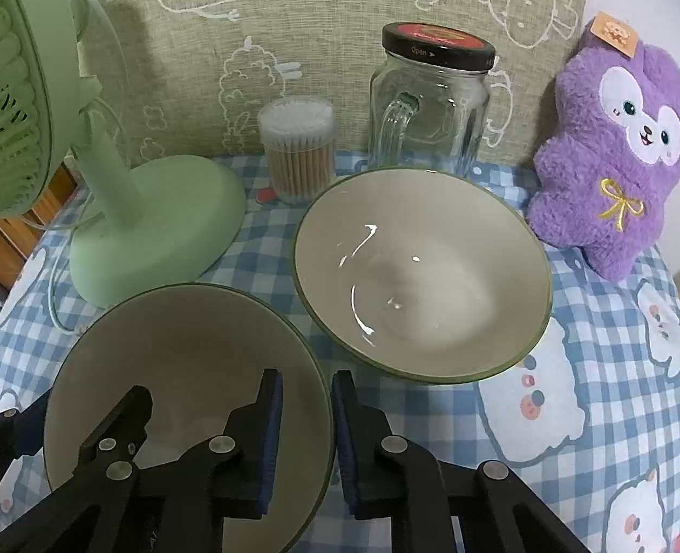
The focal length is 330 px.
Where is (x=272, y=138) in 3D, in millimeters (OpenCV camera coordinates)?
(-46, -99, 220)

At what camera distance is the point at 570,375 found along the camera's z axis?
17.7 cm

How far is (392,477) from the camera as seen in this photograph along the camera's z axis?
2.62 inches

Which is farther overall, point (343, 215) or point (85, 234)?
point (85, 234)

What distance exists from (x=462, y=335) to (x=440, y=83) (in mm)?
142

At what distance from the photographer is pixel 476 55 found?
14.8 cm

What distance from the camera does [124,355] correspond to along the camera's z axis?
5.07 inches

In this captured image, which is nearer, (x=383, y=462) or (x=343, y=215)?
(x=383, y=462)

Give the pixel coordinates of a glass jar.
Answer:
(432,94)

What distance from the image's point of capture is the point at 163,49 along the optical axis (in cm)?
21.3

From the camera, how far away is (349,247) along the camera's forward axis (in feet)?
0.585

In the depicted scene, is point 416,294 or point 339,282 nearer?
point 339,282

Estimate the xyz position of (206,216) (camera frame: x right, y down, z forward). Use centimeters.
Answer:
(-9.9, -4.6, 23.4)

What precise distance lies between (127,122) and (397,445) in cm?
36.8

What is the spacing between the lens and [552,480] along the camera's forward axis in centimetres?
13.9

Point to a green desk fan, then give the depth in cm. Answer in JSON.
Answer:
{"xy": [157, 218], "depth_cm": 23.1}

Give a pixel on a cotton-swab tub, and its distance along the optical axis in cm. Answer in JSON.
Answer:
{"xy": [300, 148], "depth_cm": 22.3}

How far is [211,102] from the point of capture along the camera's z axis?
0.865ft

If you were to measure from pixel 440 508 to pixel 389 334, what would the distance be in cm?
12.2

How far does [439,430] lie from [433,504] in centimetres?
12.2

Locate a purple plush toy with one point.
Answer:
[616,159]
